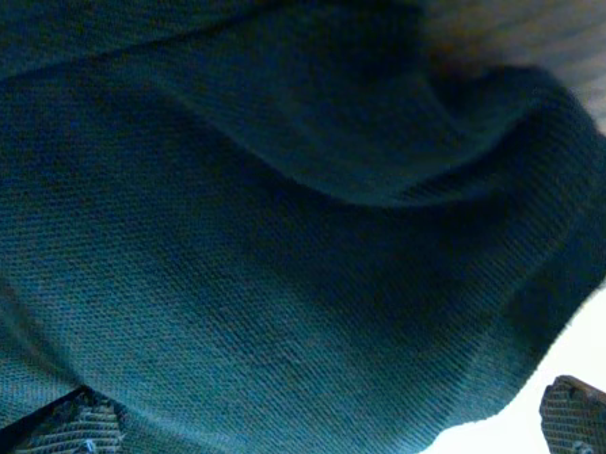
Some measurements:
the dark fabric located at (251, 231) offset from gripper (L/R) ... 14 mm left
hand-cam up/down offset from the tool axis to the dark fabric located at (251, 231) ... 39 mm up
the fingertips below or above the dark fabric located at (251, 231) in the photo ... below
